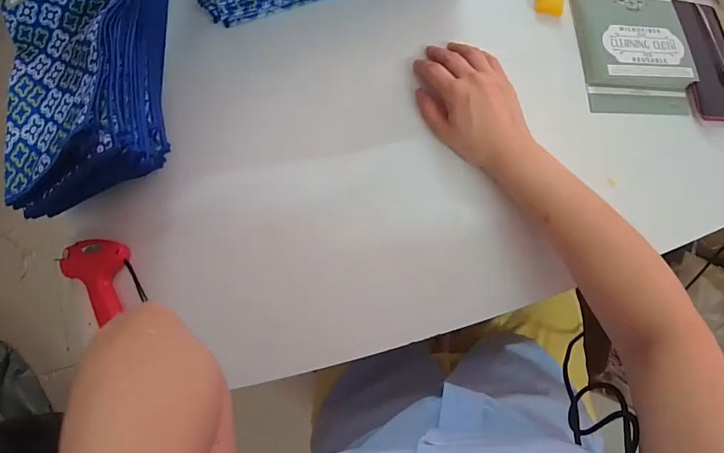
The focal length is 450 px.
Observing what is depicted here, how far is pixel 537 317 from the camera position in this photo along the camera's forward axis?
0.521 m

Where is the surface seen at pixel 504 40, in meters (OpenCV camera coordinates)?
(0.148, -0.202, 0.435)

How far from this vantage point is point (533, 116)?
0.410 metres

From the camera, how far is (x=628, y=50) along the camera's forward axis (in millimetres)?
389

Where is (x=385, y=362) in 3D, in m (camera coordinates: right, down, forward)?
(0.026, 0.172, 0.553)

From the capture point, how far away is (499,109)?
0.368m

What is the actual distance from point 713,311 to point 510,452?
942mm

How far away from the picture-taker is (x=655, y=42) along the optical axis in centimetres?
38.4

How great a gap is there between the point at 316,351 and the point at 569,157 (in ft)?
0.998

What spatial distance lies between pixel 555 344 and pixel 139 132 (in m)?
0.522

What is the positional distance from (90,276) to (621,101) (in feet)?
1.957

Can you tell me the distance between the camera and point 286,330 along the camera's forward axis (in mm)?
409

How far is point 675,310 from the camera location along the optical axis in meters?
0.248

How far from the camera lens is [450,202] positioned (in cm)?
38.9

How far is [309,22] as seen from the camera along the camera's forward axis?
48.5cm

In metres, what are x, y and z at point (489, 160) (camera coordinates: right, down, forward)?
(0.110, -0.057, 0.374)
